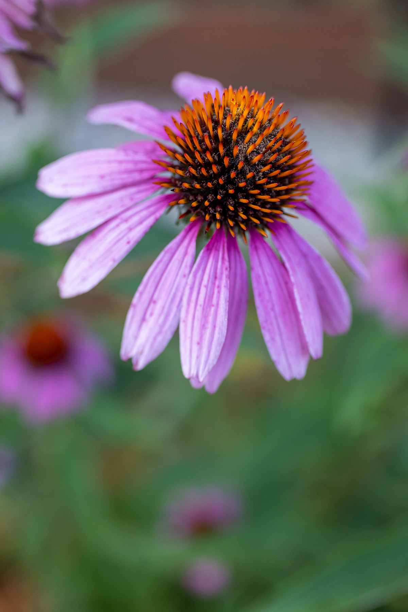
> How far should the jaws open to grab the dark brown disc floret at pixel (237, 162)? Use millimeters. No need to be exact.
Approx. 35 mm.
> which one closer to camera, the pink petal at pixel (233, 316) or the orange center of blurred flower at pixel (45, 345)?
The pink petal.
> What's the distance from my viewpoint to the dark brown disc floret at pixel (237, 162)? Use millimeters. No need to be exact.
Approx. 207 mm.
